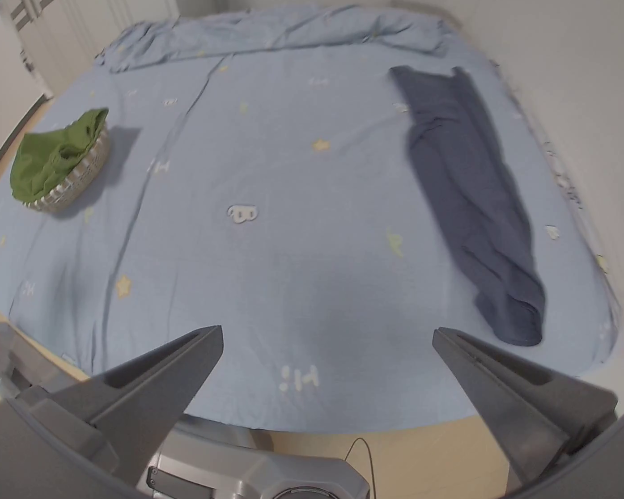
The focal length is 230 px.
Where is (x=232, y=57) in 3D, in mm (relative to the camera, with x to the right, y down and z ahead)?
(-264, -596, 563)

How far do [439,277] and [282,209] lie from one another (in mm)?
265

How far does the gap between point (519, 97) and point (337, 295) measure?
34.00 inches

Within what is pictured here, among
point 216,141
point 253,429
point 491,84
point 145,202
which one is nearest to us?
point 253,429

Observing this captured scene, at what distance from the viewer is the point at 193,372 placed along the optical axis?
2.91 inches

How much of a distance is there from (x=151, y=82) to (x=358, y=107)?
0.667 m

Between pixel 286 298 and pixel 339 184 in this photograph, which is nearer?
pixel 286 298

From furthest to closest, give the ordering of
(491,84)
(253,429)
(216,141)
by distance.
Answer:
(491,84) → (216,141) → (253,429)

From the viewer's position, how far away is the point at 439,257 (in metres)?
0.331

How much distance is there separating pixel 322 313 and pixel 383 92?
53.3cm

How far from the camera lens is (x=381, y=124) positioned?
1.428 feet

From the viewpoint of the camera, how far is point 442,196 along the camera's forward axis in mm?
363

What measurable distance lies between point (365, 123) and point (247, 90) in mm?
311

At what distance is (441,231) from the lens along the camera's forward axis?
345 millimetres

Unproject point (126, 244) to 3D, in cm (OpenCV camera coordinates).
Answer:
(-32.3, 0.0, 34.3)

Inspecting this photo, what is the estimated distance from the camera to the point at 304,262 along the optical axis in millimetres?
332

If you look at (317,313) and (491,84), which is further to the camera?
(491,84)

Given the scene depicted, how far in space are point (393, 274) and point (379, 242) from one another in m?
0.053

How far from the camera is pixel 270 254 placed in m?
0.336

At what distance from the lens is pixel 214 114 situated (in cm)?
45.4

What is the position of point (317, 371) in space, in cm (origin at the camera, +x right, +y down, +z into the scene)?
(0.6, 15.4, 27.9)

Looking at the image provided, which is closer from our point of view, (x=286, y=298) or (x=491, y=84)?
(x=286, y=298)

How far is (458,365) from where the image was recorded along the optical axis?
0.073m
